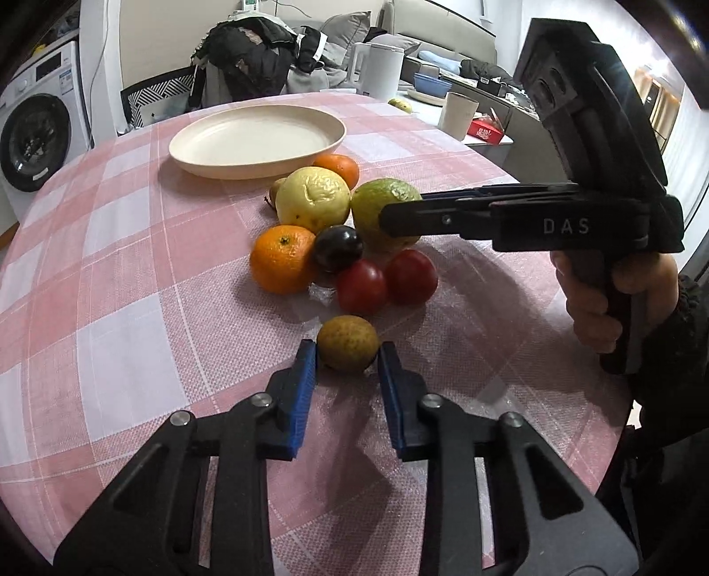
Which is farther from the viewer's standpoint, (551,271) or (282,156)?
(282,156)

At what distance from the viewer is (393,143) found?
403 mm

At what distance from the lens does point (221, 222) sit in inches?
8.96

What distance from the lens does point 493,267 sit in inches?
9.11

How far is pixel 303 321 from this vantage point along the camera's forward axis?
0.580ft

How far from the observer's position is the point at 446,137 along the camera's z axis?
47.8 cm

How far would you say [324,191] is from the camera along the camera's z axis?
7.20 inches

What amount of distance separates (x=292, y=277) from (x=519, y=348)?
178 mm

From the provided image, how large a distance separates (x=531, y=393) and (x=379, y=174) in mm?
289

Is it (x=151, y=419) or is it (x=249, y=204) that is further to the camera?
(x=249, y=204)

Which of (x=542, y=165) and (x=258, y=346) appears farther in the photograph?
(x=542, y=165)

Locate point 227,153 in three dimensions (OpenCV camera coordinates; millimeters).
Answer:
(-155, -161, 303)

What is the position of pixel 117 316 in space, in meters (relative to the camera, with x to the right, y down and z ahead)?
(-0.175, 0.029, 0.151)

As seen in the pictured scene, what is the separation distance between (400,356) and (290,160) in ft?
0.683

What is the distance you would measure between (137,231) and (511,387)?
0.349 metres

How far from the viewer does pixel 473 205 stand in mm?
141

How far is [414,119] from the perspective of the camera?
52.8cm
